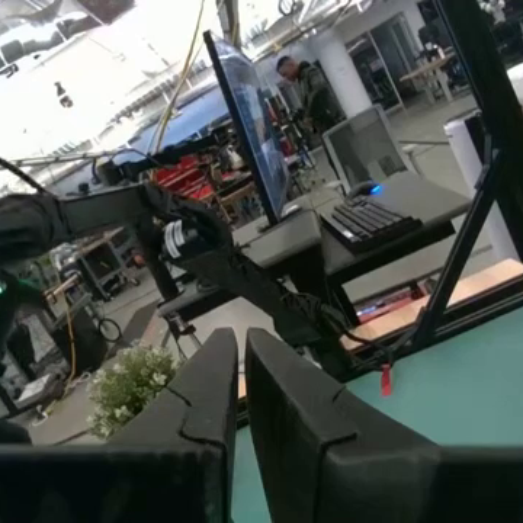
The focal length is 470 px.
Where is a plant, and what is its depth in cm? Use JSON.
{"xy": [127, 385], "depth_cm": 67.9}
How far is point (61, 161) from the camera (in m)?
5.120
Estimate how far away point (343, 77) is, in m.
4.943
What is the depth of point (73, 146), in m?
5.059
